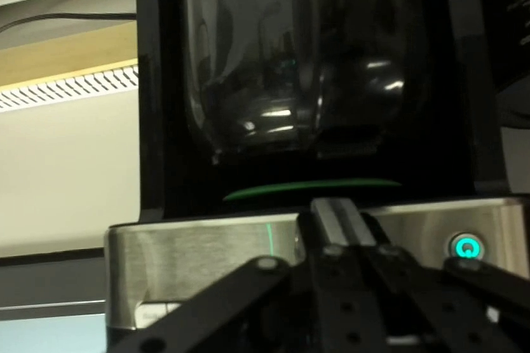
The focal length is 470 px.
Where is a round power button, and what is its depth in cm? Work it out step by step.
Position in the image: (467, 247)
Edge pixels: (450, 243), (484, 247)
Apparent size = sqrt((484 - 450)^2 + (247 - 243)^2) = 34 px
Physical size ≈ 1.1 cm
Depth = focal length * physical size / apparent size = 470 * 1.1 / 34 = 15.2 cm
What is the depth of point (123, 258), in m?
0.191
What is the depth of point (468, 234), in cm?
15.4
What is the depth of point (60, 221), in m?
0.588
